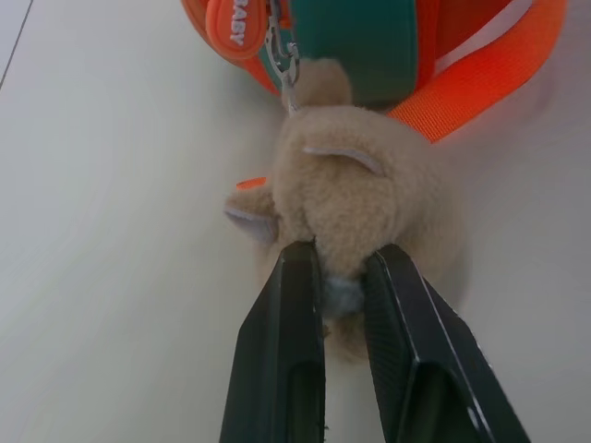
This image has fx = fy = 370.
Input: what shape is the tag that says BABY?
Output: rounded, roughly oval
Input: Could you figure out which of the point at (387,305) and the point at (459,112) is farther away? Reply in plain English.
Output: Seen from the camera, of the point at (387,305) and the point at (459,112) the further one is the point at (459,112).
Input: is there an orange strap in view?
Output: Yes, there's an orange strap near the top right.
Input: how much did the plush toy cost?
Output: can't tell from the photo
Input: Of the two, the point at (385,423) and the point at (416,258), which one is farther back? Reply in plain English.
Output: Comparing the point at (416,258) and the point at (385,423), the more distant object is the point at (416,258).
Input: Say how far the point at (355,255) is from the tan plush toy at (366,211). Use cm. No need to be exact. Reply in plain English.
Output: Measured point to point, the point at (355,255) and the tan plush toy at (366,211) are 1 centimetre apart.
Input: Less than 4.2 centimetres from the camera: is that where the tan plush toy at (366,211) is? Answer yes or no.
Output: No
